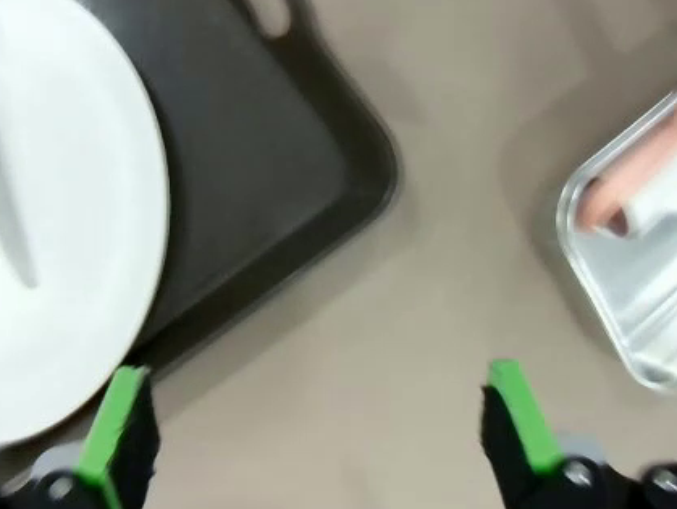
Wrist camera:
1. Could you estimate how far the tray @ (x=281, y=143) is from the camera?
approx. 29.1 centimetres
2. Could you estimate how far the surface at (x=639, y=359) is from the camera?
approx. 30.0 centimetres
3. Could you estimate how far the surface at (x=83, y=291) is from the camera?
approx. 27.2 centimetres
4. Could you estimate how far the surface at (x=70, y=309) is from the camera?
approx. 27.3 centimetres
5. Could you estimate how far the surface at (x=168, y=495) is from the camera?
approx. 30.0 centimetres
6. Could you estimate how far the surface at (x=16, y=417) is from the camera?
approx. 26.7 centimetres
